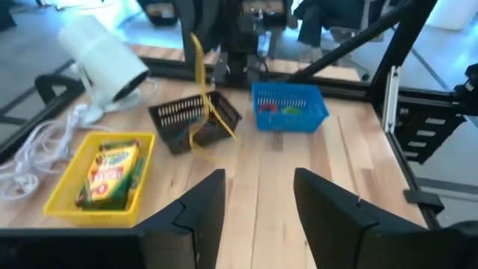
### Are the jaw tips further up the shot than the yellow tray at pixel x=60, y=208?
yes

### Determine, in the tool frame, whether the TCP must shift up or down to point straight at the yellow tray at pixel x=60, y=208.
down

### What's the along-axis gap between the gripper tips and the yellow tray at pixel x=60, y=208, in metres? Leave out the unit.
0.177

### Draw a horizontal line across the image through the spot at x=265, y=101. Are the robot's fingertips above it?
no

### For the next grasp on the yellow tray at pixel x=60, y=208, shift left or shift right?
left

